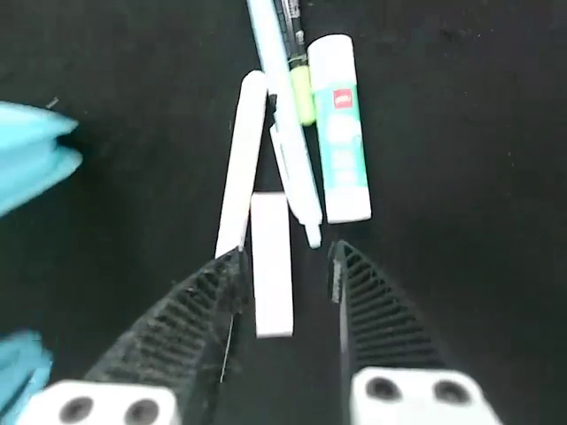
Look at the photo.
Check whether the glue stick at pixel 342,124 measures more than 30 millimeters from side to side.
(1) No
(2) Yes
1
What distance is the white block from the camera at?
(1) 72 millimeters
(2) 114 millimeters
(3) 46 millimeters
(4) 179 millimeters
4
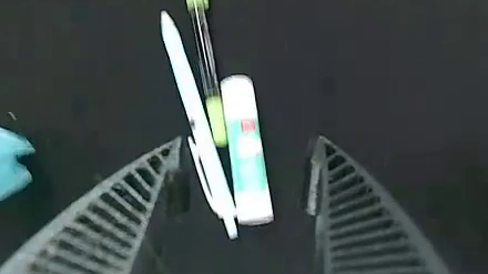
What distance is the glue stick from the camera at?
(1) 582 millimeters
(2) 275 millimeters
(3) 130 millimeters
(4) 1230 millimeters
2
